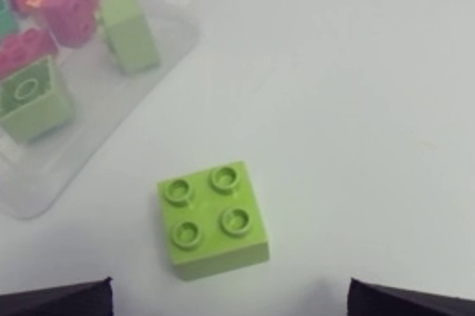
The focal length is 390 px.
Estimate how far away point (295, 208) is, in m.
0.144
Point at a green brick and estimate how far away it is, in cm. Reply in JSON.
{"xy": [213, 228], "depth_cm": 12.3}
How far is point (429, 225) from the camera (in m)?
0.134
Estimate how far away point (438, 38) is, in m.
0.182
